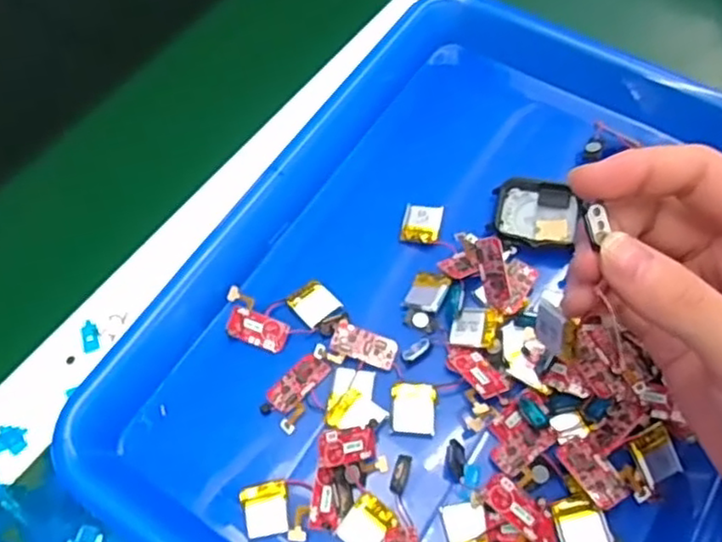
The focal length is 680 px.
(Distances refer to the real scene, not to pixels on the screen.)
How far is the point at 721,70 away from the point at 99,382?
40.7cm

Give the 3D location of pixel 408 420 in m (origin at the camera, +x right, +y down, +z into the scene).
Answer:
(0.021, 0.066, 0.298)

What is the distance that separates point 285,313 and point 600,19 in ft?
0.967

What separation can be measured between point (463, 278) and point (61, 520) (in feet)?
0.683

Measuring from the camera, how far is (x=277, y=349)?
1.057 ft

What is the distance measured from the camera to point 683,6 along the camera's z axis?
436 millimetres

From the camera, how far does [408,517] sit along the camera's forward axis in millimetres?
282

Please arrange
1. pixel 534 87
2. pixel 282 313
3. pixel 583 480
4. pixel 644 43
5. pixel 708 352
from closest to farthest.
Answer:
pixel 708 352 < pixel 583 480 < pixel 282 313 < pixel 534 87 < pixel 644 43

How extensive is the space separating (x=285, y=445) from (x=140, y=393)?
0.071m

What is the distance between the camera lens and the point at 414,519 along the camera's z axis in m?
0.282

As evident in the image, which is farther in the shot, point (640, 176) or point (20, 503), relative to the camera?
point (20, 503)

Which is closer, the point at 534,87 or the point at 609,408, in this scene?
the point at 609,408

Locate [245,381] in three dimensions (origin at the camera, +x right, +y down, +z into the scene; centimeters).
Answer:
(-5.4, 5.2, 31.7)

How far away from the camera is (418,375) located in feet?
1.026

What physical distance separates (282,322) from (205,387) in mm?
47

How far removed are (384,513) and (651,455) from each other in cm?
11.3

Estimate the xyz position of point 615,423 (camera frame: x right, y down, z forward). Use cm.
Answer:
(10.9, 6.5, 29.0)

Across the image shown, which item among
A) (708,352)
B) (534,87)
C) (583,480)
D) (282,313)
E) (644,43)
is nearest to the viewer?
(708,352)

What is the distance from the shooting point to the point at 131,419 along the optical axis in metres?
0.306

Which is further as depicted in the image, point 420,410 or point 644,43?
point 644,43

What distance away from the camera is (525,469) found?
0.285m

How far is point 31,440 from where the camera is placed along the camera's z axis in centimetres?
31.2

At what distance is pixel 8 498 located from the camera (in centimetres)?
30.1
